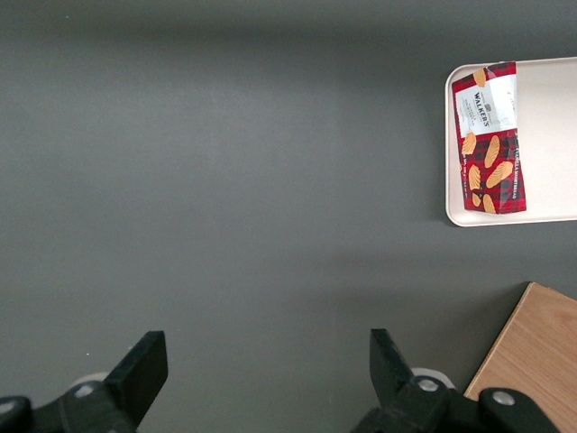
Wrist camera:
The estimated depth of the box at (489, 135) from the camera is 51.6 cm.
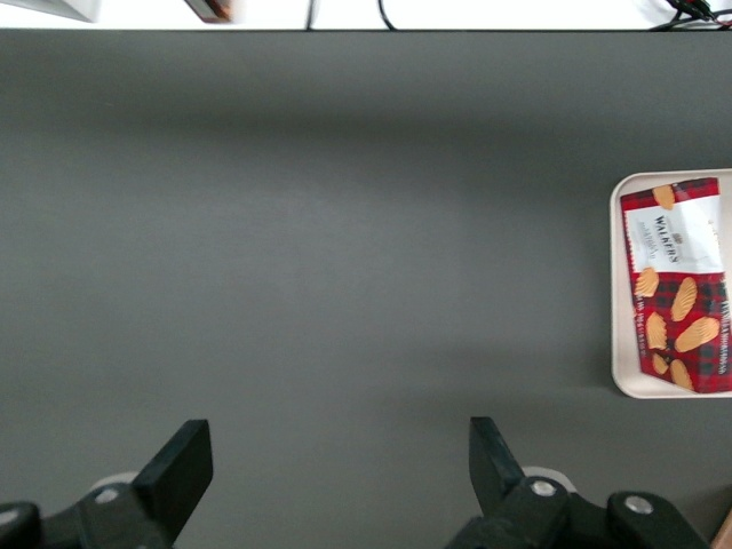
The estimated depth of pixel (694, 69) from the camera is 51.3 cm.
